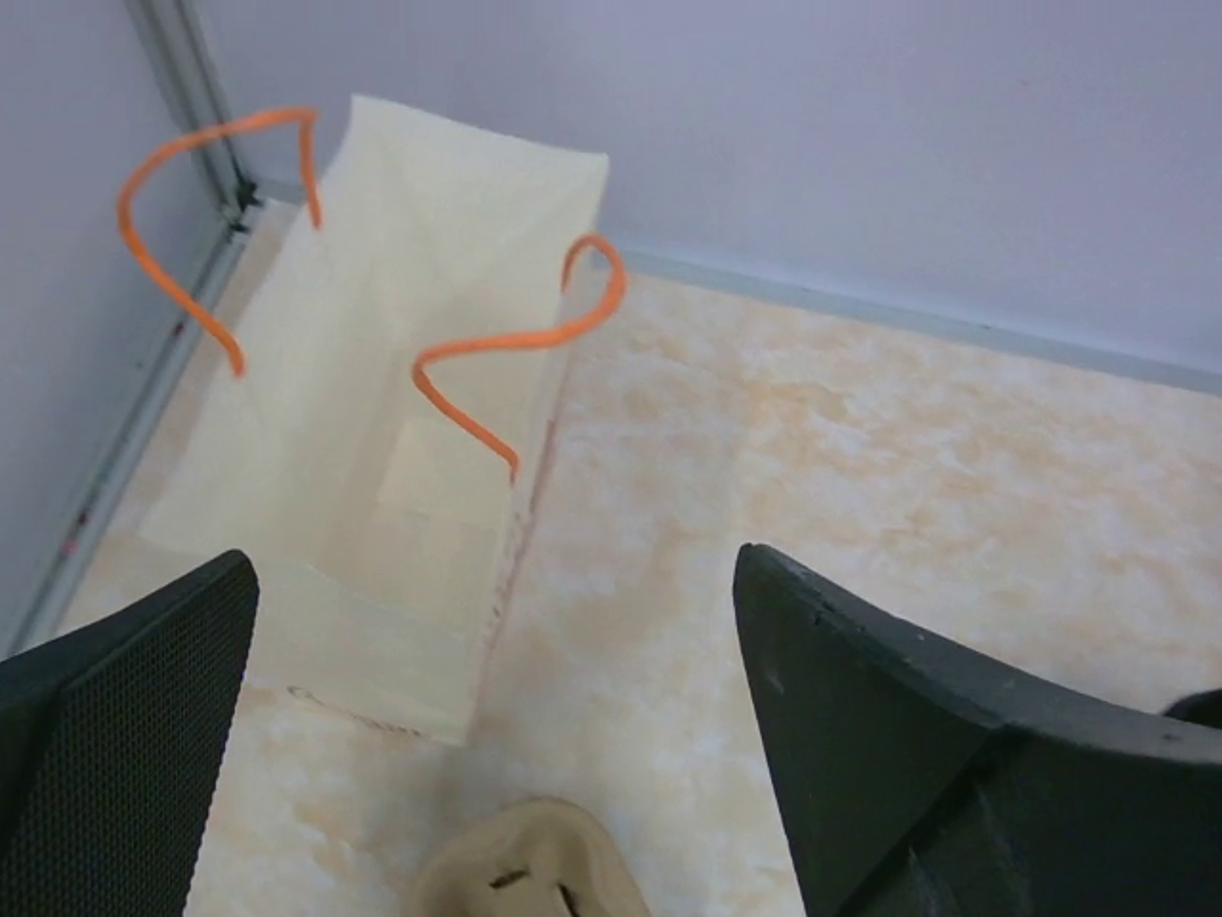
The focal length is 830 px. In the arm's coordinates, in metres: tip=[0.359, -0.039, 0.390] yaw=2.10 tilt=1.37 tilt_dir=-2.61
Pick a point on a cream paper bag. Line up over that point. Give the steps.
Cream paper bag: at (398, 440)
Spot straight below the gripper: (481, 803)
Offset right in the image ≈ -0.061 m
Offset up in the image ≈ 0.238 m
Image right, in the arm's axes = (cos(yaw), sin(yaw)) = (cos(2.10), sin(2.10)) = (-0.505, 0.863)
Image up, in the arm's axes = (-sin(yaw), cos(yaw)) = (-0.863, -0.505)
Move = offset right × image right + offset up × image up = -0.061 × (-0.505, 0.863) + 0.238 × (-0.863, -0.505) = (-0.175, -0.173) m
Goal = tip + move = (0.359, -0.039) + (-0.175, -0.173) = (0.184, -0.212) m
Distance to move = √((-0.175)² + (-0.173)²) = 0.246 m
Lined up before moving (within 0.02 m)? 0.246 ≥ 0.02, so no
